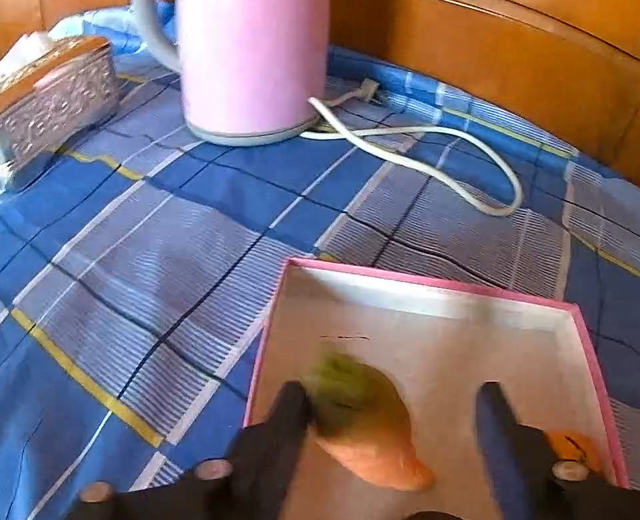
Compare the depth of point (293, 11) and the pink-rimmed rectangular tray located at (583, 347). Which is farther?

Point (293, 11) is deeper.

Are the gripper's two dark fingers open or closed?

Open

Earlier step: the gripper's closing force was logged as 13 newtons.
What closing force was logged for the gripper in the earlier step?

The logged closing force was 13 newtons.

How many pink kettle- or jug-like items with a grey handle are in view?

One

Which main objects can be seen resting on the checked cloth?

A tissue box, a pink jug-like appliance, a white cord and a shallow box

